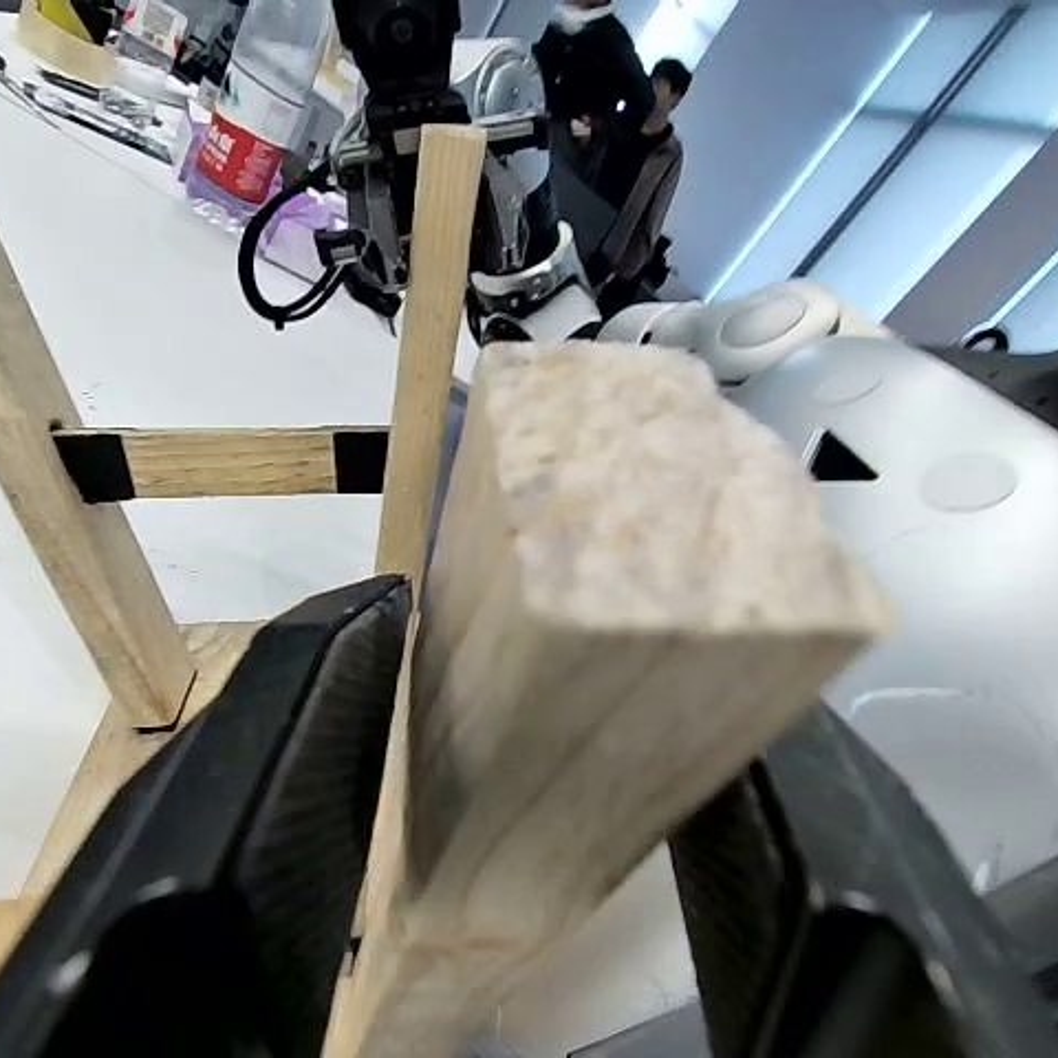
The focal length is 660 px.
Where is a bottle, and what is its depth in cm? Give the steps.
Location: (261, 109)
Edge pixels: (219, 93), (304, 123)
Size in pixels = √((304 - 219)² + (123 - 93)²) = 90 px
True size ≈ 9.0 cm
Depth = focal length × true size / size in pixels = 660 × 9.0 / 90 = 66.0 cm
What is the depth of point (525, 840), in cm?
6.8
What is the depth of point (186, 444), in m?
0.20
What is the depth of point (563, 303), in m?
0.41
